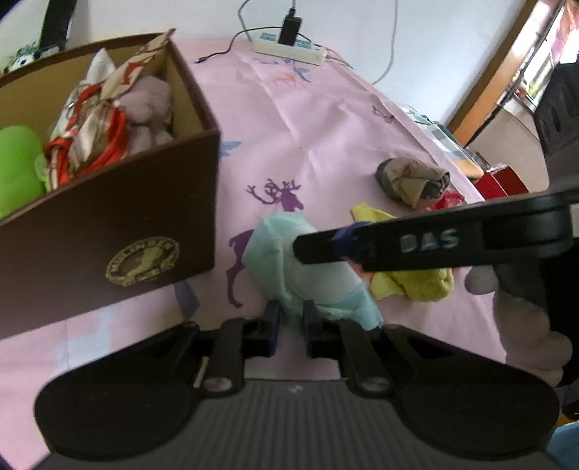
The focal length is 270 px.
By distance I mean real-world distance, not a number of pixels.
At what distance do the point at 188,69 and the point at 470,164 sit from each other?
2.654 feet

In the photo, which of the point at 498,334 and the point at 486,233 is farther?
the point at 498,334

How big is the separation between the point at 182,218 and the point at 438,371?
12.0 cm

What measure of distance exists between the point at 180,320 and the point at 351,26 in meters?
0.817

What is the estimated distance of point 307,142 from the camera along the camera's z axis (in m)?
0.301

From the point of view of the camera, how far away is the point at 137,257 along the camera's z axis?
118 mm

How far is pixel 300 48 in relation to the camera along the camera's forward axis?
472 millimetres

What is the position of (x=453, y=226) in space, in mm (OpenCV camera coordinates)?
(49, -5, 74)

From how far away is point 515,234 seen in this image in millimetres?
60

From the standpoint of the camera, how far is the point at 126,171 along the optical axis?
0.255 feet

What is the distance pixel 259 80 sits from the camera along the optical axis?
374mm

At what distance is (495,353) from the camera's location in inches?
8.36

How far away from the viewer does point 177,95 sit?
0.483 feet

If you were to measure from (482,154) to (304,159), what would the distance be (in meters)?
2.609

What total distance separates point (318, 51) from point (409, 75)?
1.815 ft

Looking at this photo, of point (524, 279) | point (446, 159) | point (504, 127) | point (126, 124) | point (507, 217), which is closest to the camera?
point (507, 217)

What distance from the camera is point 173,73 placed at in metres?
0.154

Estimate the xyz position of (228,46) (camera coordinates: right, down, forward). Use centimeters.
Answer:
(-14.9, -41.9, 45.5)

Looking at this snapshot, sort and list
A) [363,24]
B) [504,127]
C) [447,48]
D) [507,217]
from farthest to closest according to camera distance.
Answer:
1. [504,127]
2. [447,48]
3. [363,24]
4. [507,217]

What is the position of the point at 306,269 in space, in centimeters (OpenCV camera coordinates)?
(0.5, 1.7, 16.0)

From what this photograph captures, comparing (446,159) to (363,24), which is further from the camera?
(363,24)

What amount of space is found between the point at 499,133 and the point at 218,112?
8.484ft

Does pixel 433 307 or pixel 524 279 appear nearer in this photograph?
pixel 524 279
